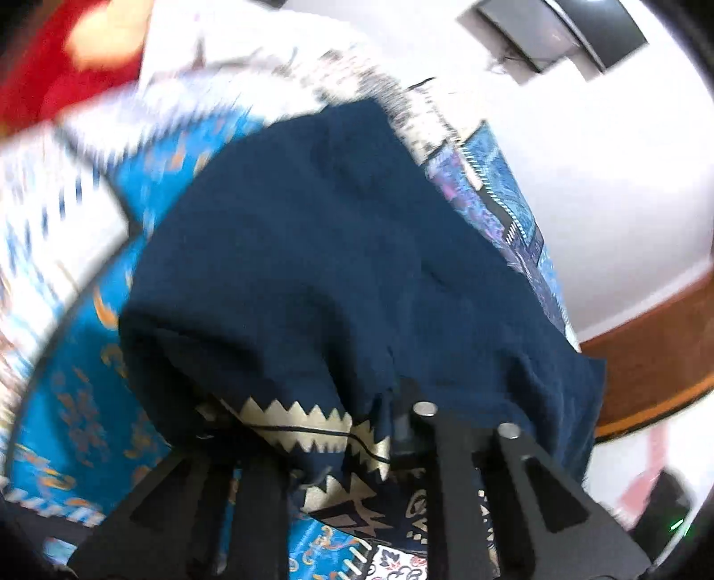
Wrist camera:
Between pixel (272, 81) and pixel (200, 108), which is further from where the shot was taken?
Pixel (272, 81).
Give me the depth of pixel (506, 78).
About 0.812m.
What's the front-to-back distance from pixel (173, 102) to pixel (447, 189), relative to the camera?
About 0.255m.
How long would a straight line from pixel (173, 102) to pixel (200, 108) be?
About 0.021m.
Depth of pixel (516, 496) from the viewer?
About 0.042m.
